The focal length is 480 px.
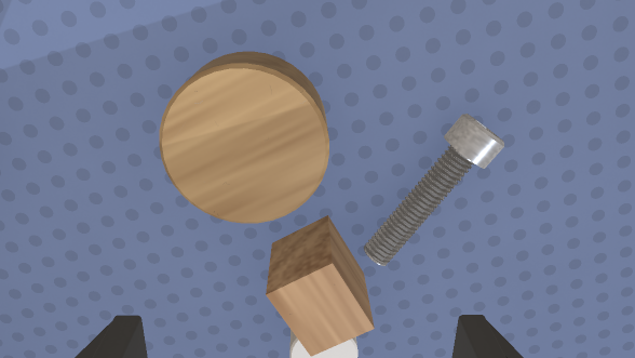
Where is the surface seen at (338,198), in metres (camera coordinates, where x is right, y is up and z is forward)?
(0.008, -0.008, 0.192)

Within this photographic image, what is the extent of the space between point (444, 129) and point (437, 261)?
0.059 metres

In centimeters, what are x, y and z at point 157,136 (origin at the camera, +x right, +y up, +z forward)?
(-6.0, 1.6, 18.0)

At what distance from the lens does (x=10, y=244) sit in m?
0.197

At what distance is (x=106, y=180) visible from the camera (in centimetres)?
18.7

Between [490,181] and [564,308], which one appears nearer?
[490,181]

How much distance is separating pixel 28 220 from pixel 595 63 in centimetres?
22.5

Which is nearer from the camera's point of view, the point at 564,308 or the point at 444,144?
the point at 444,144

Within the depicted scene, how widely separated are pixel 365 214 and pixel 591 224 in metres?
0.094

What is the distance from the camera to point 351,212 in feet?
0.640

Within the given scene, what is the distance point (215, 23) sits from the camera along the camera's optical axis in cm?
16.4

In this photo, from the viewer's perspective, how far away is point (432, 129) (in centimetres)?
18.2

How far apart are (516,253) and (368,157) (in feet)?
0.258

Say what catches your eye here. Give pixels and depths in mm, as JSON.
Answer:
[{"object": "block", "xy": [319, 287], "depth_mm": 167}, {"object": "cylinder", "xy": [245, 138], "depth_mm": 155}, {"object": "bolt", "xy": [435, 186], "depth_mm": 176}]

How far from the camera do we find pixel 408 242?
0.201 meters

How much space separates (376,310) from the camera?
215 millimetres

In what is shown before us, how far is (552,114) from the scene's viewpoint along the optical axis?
7.10 inches
